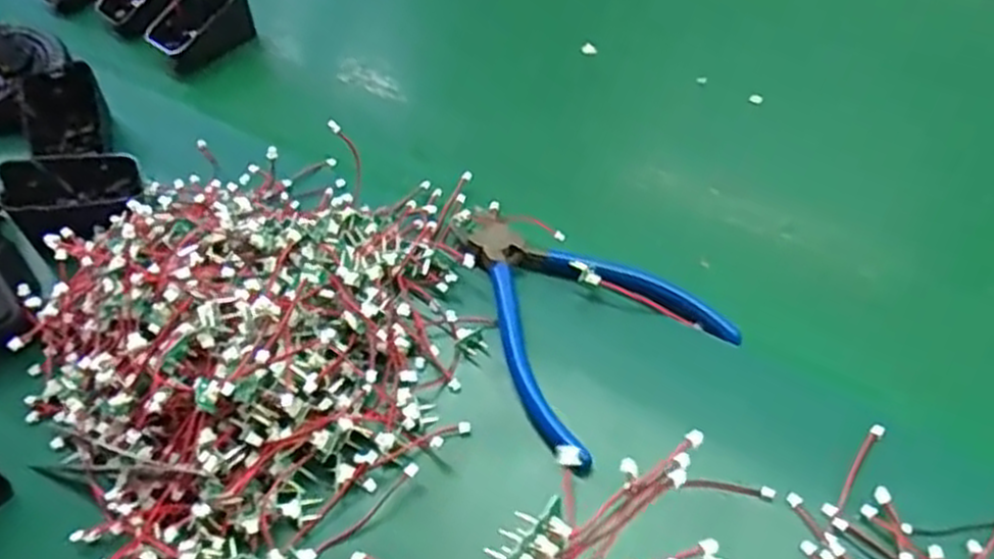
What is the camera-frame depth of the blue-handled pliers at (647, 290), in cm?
38.0
